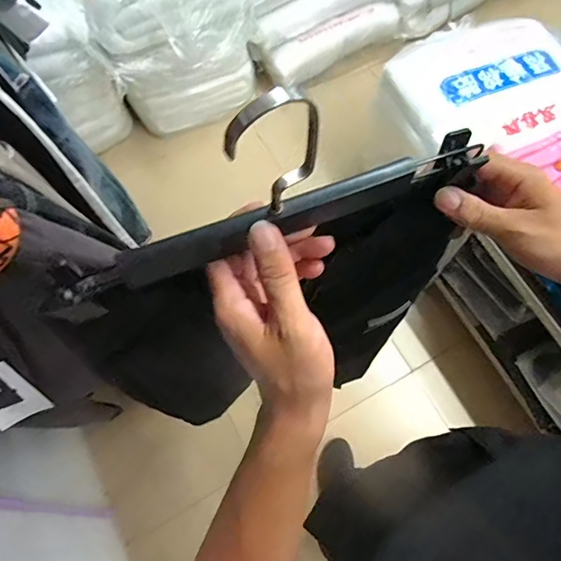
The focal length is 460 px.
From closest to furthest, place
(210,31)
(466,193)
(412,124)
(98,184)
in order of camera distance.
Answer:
(466,193)
(98,184)
(412,124)
(210,31)

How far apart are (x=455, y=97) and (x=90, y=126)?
4.116 feet

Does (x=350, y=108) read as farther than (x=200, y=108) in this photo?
Yes

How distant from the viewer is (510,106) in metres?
1.27

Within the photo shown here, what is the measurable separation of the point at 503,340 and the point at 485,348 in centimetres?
7.5

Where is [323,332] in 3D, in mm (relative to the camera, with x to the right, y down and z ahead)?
(27, 32, 281)

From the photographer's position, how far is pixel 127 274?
0.927ft

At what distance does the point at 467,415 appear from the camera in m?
1.49

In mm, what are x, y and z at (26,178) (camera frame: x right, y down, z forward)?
(-324, -130, 607)

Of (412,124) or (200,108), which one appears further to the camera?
(200,108)

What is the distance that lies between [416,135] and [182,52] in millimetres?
765

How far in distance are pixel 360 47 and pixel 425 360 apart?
4.592ft

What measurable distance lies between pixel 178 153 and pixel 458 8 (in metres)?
1.50

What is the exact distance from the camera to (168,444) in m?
1.48

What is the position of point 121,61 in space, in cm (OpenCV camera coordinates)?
(-51.5, -71.2, 152.7)

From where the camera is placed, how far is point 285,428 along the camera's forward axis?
291 millimetres

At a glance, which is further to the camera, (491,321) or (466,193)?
(491,321)

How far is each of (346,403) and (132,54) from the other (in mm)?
1359

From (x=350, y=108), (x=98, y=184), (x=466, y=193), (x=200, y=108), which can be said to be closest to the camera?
(x=466, y=193)

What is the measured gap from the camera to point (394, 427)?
153.2cm

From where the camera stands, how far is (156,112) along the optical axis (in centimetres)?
181.1

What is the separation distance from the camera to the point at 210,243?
0.957 ft

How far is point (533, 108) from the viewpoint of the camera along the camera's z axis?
4.119ft
